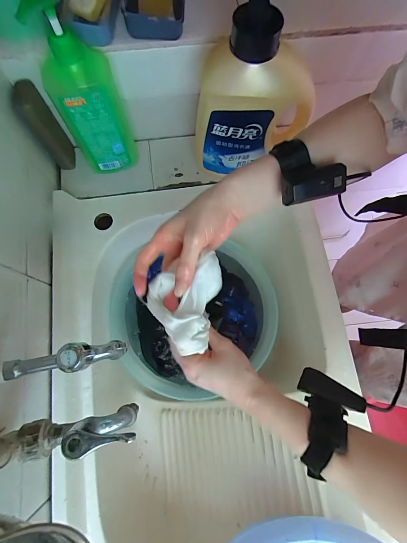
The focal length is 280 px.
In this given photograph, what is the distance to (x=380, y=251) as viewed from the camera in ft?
1.849

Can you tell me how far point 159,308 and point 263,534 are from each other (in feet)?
0.908

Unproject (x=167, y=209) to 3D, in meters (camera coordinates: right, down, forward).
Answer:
(-0.067, -0.116, 0.527)

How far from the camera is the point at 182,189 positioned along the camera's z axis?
1.768 ft

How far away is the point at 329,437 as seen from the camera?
10.95 inches

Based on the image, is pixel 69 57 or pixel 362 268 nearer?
pixel 69 57

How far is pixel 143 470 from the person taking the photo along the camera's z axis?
54.7 centimetres

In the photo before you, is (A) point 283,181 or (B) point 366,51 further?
(B) point 366,51

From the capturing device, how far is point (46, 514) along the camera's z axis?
0.361m

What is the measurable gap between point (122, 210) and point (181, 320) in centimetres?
29.9

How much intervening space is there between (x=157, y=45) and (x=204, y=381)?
464mm

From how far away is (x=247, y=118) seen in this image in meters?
0.401

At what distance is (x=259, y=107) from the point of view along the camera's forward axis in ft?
1.258

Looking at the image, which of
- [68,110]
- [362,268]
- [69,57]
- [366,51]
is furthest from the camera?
[362,268]

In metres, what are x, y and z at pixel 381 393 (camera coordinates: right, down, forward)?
(0.394, 0.271, 0.616)

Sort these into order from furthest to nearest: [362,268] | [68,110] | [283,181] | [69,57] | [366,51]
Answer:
1. [362,268]
2. [366,51]
3. [68,110]
4. [69,57]
5. [283,181]

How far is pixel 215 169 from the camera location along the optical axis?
0.514m

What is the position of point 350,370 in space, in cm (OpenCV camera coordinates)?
(23.7, 16.0, 44.9)

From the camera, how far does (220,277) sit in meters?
0.333

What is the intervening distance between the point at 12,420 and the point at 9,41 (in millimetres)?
490

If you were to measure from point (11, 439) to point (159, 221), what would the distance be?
1.232ft

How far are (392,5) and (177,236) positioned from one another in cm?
55.8
